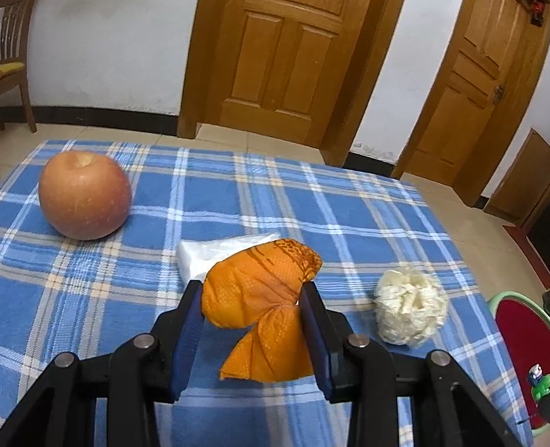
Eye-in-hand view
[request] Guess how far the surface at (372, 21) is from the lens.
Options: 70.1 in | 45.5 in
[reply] 45.5 in
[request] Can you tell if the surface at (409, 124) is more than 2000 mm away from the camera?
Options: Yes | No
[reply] No
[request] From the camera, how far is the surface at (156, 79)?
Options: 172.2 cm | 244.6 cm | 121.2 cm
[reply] 121.2 cm
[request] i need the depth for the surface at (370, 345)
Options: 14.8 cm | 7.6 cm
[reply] 7.6 cm
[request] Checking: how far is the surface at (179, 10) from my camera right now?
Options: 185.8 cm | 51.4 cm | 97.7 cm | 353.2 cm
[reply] 97.7 cm
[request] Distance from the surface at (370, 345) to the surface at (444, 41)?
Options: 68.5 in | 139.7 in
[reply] 68.5 in
